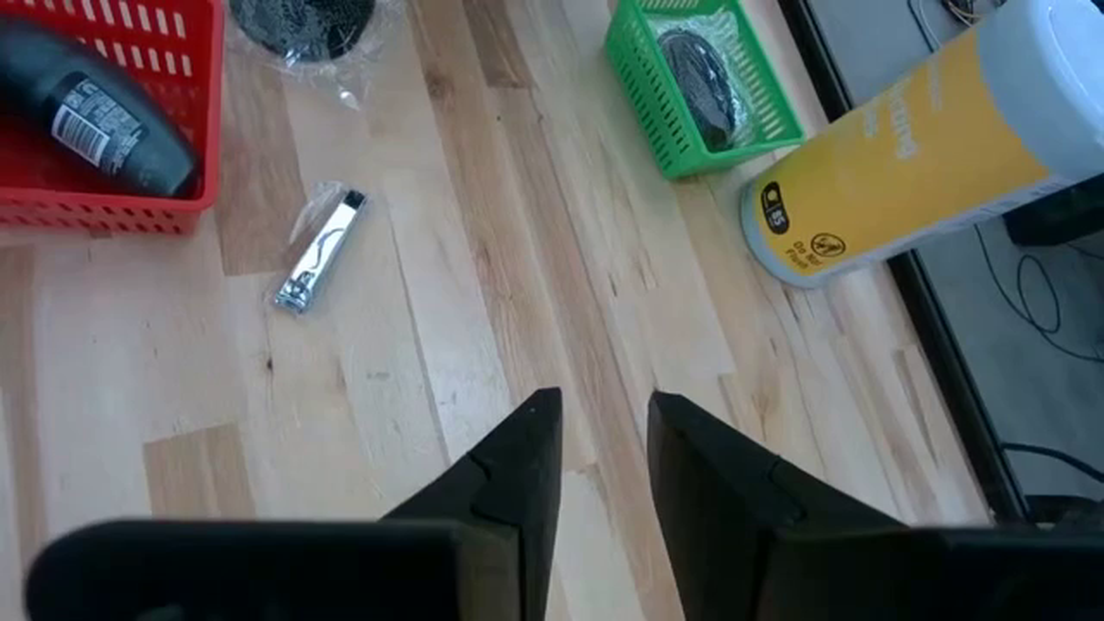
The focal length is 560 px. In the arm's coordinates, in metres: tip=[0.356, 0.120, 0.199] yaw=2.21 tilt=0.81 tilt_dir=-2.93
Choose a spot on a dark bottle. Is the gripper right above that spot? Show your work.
Dark bottle: pixel (66, 88)
Where the gripper would land: (411, 479)
Error right in the picture ≈ -0.166 m
Error up in the picture ≈ 0.148 m
Picture right, in the arm's axes = (cos(yaw), sin(yaw)) = (cos(2.21), sin(2.21)) = (-0.597, 0.803)
Picture up, in the arm's axes = (-sin(yaw), cos(yaw)) = (-0.803, -0.597)
Move = error right × picture right + error up × picture up = -0.166 × (-0.597, 0.803) + 0.148 × (-0.803, -0.597) = (-0.020, -0.222) m
New position = tip + move = (0.356, 0.120) + (-0.020, -0.222) = (0.336, -0.102) m
Length of the move = √((-0.020)² + (-0.222)²) = 0.223 m
Lined up (within 0.02 m)? 0.223 ≥ 0.02, so no
